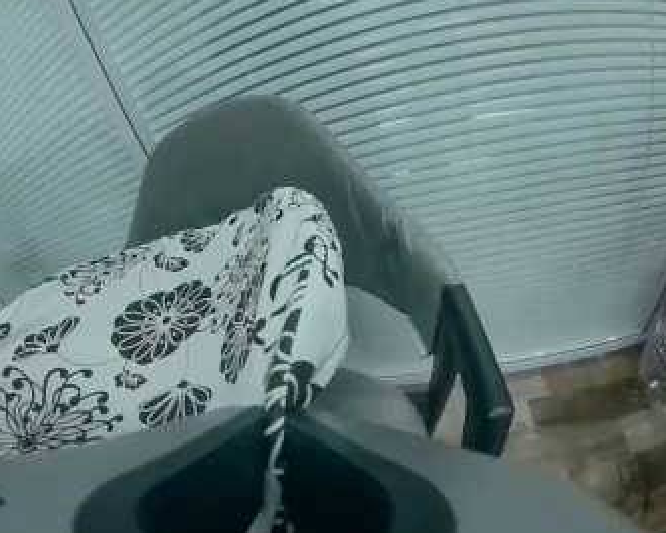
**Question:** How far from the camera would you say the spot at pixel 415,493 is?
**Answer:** 1.8 in

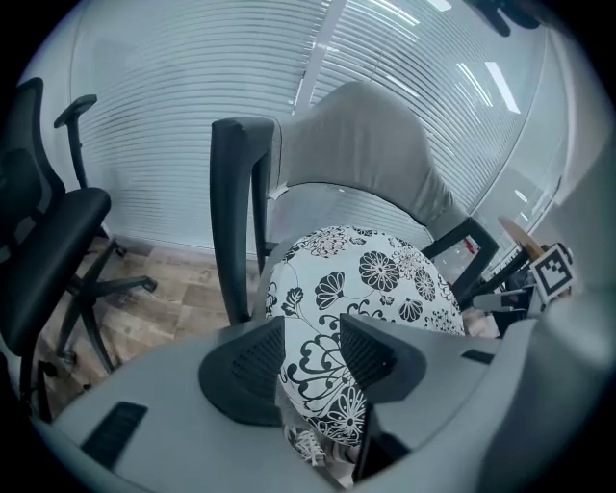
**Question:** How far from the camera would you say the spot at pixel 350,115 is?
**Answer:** 9.4 in

